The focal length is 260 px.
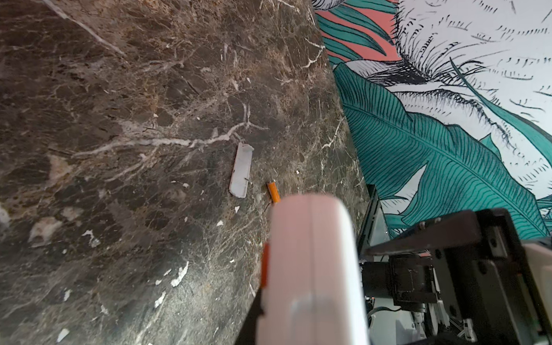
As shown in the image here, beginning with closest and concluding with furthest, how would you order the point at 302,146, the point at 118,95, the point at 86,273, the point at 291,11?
the point at 86,273 → the point at 118,95 → the point at 302,146 → the point at 291,11

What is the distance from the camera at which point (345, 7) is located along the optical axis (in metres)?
0.63

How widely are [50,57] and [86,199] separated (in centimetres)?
9.3

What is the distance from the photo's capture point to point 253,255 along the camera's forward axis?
32.2 cm

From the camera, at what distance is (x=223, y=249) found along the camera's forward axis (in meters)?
0.29

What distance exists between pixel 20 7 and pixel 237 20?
0.23m

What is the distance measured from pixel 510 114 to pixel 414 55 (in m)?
0.26

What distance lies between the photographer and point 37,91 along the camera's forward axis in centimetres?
18.0

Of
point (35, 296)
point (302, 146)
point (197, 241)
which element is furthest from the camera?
point (302, 146)

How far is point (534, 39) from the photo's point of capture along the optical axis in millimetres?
478

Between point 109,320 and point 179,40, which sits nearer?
point 109,320

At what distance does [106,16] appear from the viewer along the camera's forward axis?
0.22 meters

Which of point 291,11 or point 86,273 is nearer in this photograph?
point 86,273

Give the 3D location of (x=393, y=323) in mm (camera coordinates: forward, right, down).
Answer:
(476, 210, 245)

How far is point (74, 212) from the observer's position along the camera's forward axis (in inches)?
7.50

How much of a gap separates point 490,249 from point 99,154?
288 mm

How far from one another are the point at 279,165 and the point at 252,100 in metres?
0.10

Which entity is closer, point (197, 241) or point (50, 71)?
point (50, 71)

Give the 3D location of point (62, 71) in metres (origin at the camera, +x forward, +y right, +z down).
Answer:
(0.190, -0.147, -0.067)

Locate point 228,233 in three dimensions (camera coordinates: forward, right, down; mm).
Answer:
(296, -49, 58)

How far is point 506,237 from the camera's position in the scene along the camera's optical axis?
0.17 metres

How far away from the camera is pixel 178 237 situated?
248 mm

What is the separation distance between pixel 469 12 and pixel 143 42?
0.66 meters
